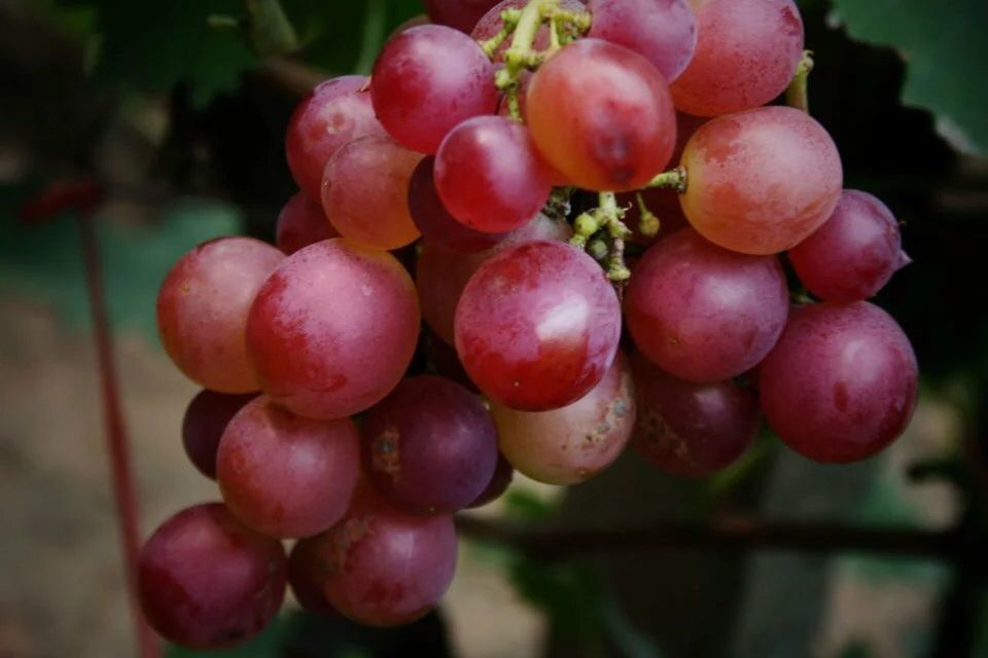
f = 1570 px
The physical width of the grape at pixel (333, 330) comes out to 2.4 cm.
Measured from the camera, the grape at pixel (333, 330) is 20.5 cm away.
